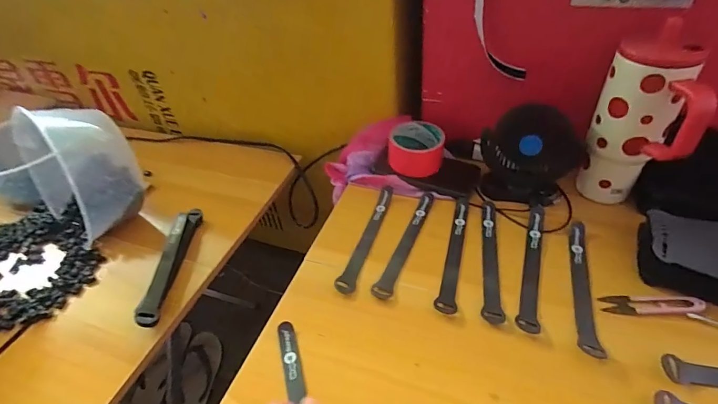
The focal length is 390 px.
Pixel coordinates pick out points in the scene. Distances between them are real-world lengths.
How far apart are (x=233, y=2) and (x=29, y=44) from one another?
0.737 m

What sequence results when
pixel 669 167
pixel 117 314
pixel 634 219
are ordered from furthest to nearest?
1. pixel 669 167
2. pixel 117 314
3. pixel 634 219

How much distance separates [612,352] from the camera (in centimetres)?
39.8

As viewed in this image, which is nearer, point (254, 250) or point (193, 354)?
point (193, 354)

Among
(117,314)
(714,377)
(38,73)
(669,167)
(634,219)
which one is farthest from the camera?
(38,73)

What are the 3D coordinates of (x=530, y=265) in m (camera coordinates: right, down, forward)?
(0.217, 0.081, 0.494)

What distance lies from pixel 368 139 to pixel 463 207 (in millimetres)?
201

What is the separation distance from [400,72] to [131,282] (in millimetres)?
585

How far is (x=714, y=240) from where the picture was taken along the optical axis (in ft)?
1.449

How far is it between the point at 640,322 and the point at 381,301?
0.922 ft

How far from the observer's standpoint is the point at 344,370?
16.61 inches

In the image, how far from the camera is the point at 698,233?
448mm

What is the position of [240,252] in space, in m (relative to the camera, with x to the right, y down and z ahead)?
(-0.351, 0.150, 1.161)

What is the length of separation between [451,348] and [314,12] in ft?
2.709

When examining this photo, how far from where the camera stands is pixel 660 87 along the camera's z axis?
42.9 centimetres

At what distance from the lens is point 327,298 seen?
0.478 m

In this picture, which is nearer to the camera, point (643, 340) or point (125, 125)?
point (643, 340)

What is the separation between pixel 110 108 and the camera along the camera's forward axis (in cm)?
101.3

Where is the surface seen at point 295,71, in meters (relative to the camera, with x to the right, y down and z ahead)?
(-0.158, -0.327, 0.975)

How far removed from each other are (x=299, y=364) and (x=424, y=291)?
0.551ft

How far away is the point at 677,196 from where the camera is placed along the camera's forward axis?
71.9 centimetres

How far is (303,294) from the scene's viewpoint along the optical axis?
1.583 ft

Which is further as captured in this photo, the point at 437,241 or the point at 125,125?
the point at 125,125
